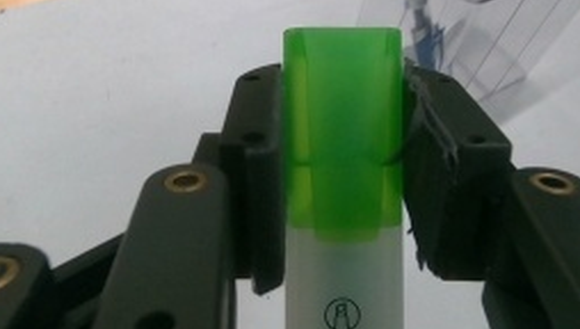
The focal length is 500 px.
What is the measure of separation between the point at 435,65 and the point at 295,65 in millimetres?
153

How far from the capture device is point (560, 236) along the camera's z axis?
0.218ft

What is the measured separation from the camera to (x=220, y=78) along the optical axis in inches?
11.50

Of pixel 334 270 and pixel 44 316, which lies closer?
pixel 44 316

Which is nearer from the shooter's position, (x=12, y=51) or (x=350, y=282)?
(x=350, y=282)

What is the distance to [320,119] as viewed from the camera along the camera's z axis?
101mm

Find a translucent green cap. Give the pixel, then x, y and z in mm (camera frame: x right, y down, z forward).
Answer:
[343,165], at (11, 0, 101)

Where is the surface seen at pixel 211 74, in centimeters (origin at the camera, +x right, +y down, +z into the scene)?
(-4.6, -5.3, 29.3)

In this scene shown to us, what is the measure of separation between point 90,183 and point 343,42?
181mm

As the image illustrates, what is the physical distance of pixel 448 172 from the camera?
0.270 feet

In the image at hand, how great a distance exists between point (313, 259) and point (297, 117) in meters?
0.03

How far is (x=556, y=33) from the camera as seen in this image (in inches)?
11.49

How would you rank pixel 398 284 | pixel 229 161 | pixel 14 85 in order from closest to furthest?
pixel 229 161, pixel 398 284, pixel 14 85

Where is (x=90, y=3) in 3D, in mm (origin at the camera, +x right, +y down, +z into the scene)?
(-125, -101, 311)

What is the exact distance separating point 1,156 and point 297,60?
20.1 centimetres

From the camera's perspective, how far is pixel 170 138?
0.863ft

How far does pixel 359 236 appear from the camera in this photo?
0.335 feet

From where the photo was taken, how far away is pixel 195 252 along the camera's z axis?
6.5 centimetres
